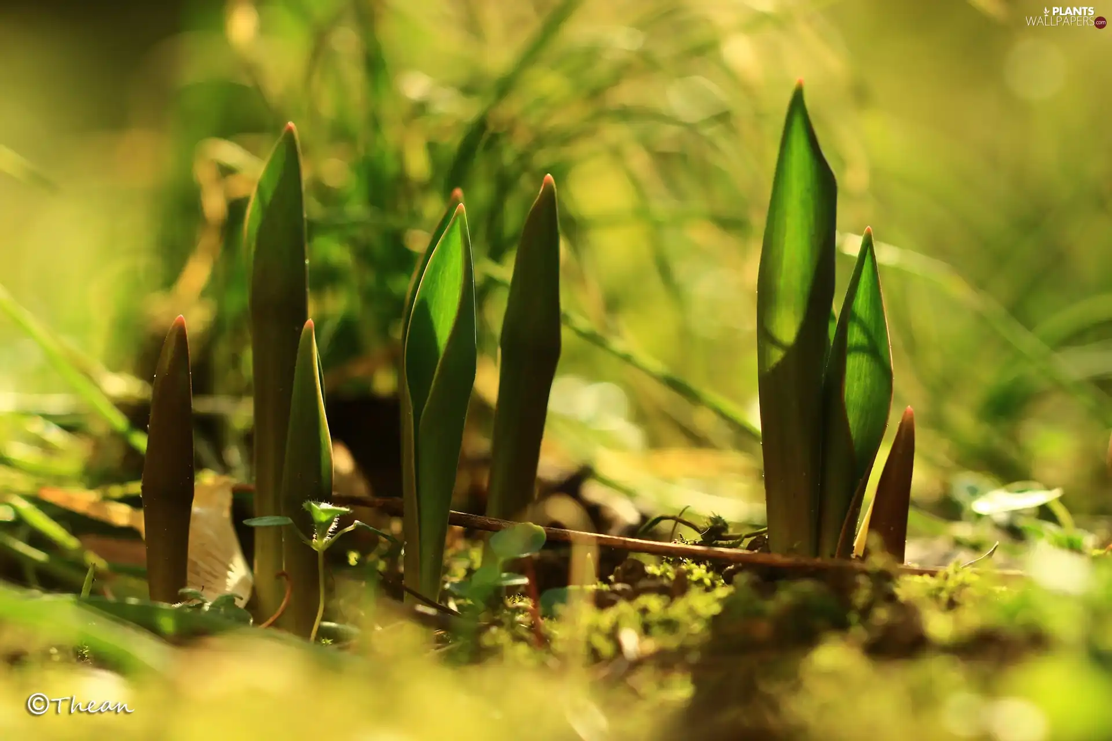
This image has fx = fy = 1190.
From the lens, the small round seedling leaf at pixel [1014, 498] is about nine inches away.
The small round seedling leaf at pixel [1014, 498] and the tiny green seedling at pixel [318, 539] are five inches apart.
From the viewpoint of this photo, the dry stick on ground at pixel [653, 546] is eight inches away.
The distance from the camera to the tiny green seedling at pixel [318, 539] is eight inches.
